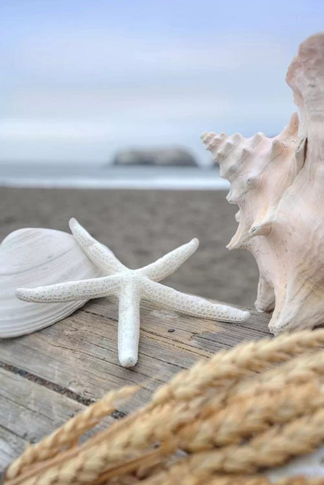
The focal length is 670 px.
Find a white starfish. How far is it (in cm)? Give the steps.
Pixel: (131, 290)
Opposite edges: (18, 288), (247, 312)
Size in the image = sqrt((247 - 18)^2 + (312 - 288)^2) = 230 px
Actual size: about 12.3 cm
Distance from the camera = focal length * actual size / size in the image = 670 * 12.3 / 230 = 35.8 cm
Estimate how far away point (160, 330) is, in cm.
34.5
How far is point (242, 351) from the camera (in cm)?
22.8
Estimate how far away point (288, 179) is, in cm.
33.0
